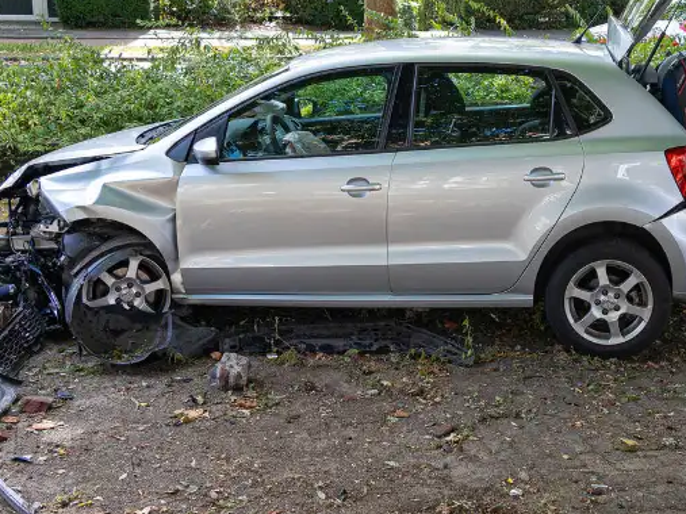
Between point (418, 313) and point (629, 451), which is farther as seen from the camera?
point (418, 313)

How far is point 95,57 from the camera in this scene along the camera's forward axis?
11.1 metres

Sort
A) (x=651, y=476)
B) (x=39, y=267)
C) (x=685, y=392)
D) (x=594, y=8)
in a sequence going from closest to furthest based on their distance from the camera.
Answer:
(x=651, y=476), (x=685, y=392), (x=39, y=267), (x=594, y=8)

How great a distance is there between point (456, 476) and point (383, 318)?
1.81 metres

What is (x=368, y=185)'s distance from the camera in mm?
5627

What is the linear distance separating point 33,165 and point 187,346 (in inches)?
61.3

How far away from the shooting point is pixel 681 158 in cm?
542

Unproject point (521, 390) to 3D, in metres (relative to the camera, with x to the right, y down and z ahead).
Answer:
(0.92, 0.69, 5.38)

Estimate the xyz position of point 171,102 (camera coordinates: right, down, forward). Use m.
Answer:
(-1.59, -1.46, 10.15)

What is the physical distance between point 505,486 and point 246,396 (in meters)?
1.56

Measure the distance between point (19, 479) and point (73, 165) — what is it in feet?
7.49

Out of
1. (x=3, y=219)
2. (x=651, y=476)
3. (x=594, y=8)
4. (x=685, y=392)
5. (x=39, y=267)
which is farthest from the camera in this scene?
(x=594, y=8)

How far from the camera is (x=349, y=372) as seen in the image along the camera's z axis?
224 inches

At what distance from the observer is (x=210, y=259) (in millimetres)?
5882

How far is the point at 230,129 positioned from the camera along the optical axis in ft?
19.3

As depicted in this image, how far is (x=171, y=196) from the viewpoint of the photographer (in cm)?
593

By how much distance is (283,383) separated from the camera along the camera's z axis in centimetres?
559

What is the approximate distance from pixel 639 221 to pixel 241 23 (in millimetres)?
22127

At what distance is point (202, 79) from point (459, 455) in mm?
6652

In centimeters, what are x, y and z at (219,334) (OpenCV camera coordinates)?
(-69, 44, 615)

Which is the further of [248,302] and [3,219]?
[3,219]

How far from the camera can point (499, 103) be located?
18.6ft

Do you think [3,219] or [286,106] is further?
[3,219]
